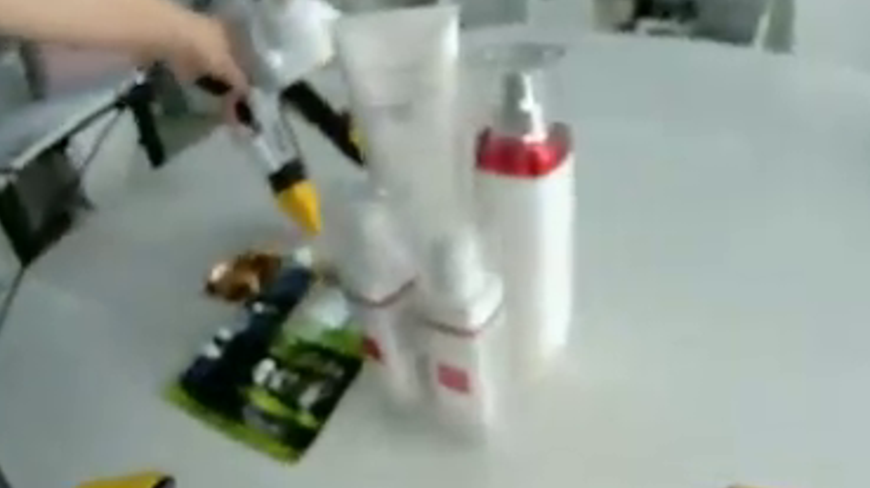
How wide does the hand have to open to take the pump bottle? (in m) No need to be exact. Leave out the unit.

0.04

